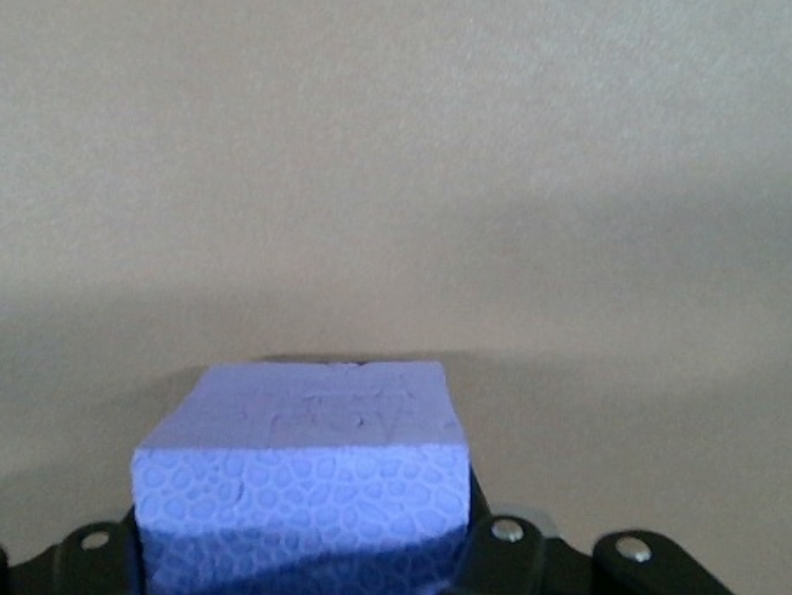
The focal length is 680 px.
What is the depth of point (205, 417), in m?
0.13
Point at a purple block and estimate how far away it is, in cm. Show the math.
Location: (303, 487)
Edges: (135, 499), (467, 499)
Size in the image = 467 - 135 = 332 px
Physical size ~ 5.7 cm
Distance = focal length * physical size / size in the image = 680 * 5.7 / 332 = 11.7 cm
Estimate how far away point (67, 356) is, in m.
0.18
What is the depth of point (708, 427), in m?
0.19
